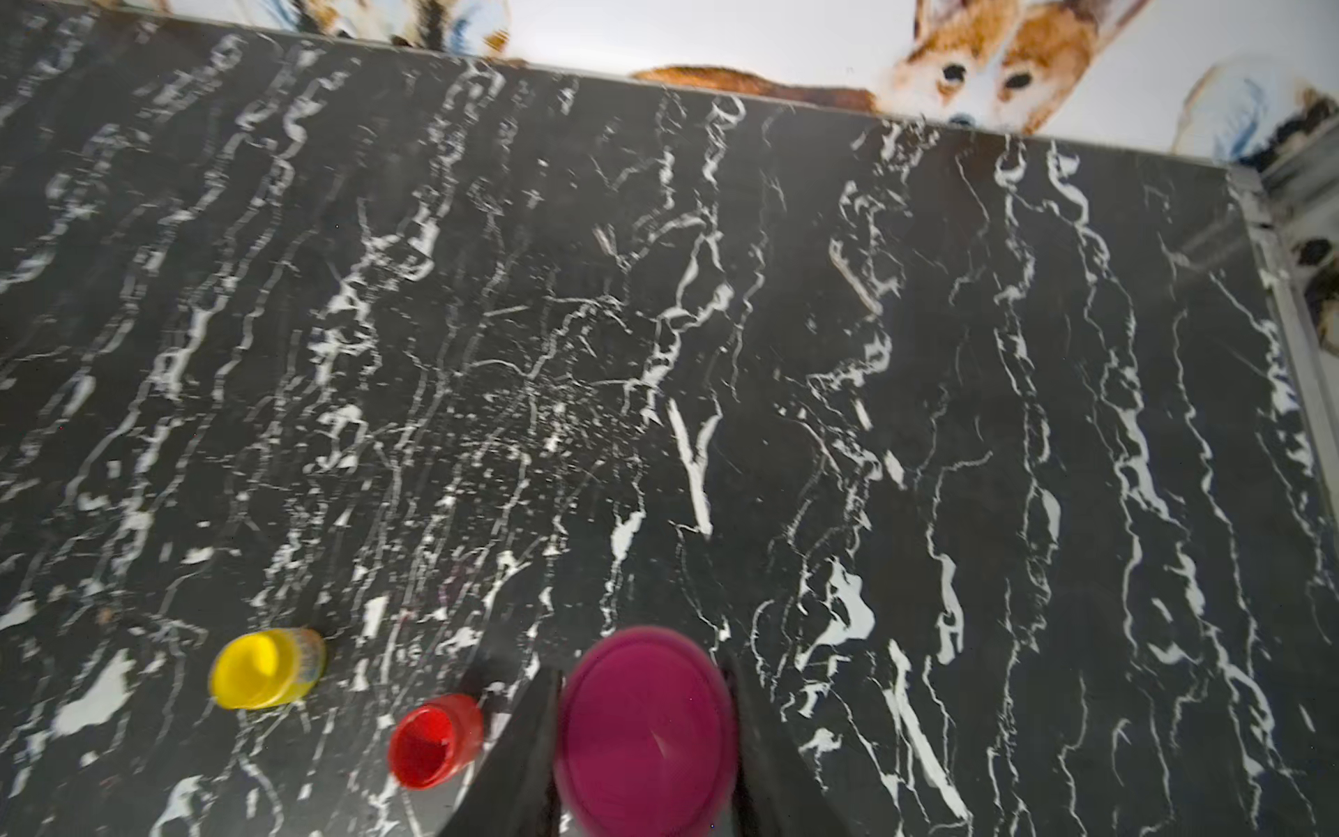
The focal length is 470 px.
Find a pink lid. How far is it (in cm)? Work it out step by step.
Pixel: (648, 745)
Edges: (558, 732), (736, 732)
Span in the image = 736 - 558 = 178 px
Actual span ≈ 3.0 cm
Distance from the camera = focal length · actual span / span in the image = 470 · 3.0 / 178 = 7.9 cm
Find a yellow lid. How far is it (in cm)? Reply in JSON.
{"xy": [253, 667], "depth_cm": 21.8}
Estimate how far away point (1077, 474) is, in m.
0.270
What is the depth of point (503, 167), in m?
0.359
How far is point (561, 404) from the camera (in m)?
0.292
